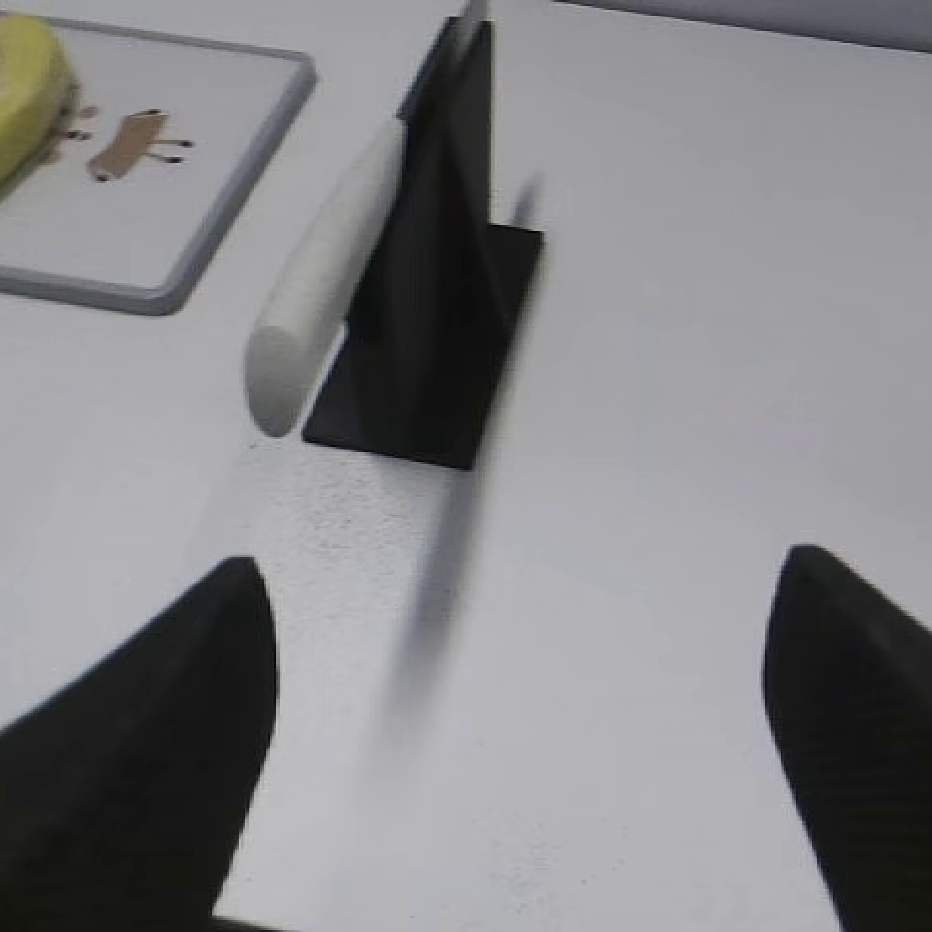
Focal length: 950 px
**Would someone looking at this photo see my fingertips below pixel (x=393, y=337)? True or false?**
True

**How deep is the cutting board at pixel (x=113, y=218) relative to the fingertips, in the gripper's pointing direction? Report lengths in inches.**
15.7 inches

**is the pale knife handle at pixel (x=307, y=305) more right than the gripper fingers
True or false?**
False

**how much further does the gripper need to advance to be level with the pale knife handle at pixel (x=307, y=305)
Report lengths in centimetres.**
16.1 centimetres

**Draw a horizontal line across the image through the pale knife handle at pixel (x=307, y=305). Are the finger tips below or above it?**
Below

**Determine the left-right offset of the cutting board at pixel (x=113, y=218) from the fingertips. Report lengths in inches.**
8.1 inches left

